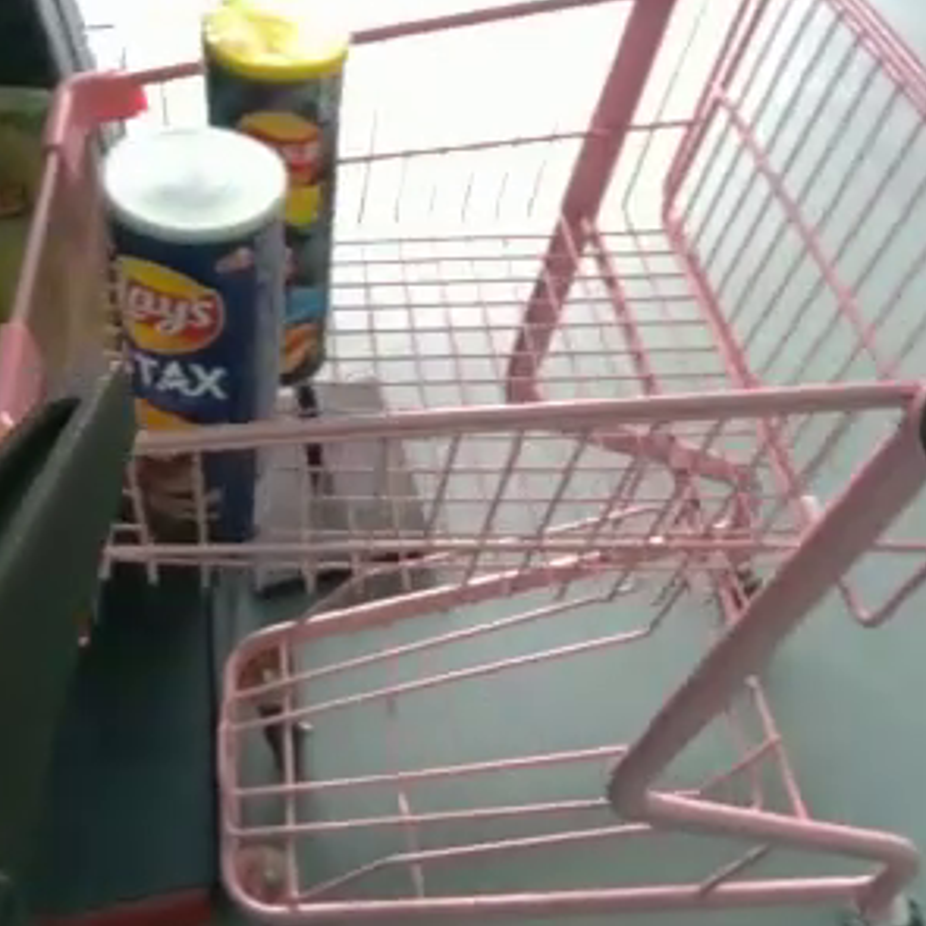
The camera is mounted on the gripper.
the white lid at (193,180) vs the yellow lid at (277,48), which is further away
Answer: The yellow lid.
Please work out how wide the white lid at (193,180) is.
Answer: About 6.4 cm.
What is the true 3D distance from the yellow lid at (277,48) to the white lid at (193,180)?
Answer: About 11.3 cm.
